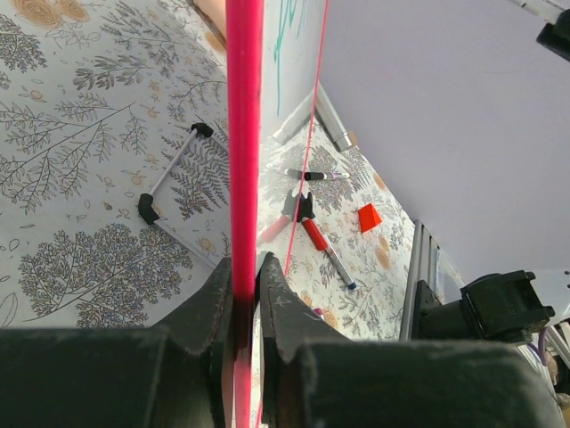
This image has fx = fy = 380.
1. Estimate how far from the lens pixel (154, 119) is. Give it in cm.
That's 36.1 cm.
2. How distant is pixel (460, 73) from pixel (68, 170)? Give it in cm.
That's roughly 68.4 cm.
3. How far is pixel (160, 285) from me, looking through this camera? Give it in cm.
That's 27.7 cm.
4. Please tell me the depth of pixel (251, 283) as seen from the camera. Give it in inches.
Somewhere near 4.1 in.
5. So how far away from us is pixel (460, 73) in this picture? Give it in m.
Close to 0.712 m.
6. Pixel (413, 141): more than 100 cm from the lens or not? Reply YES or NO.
NO
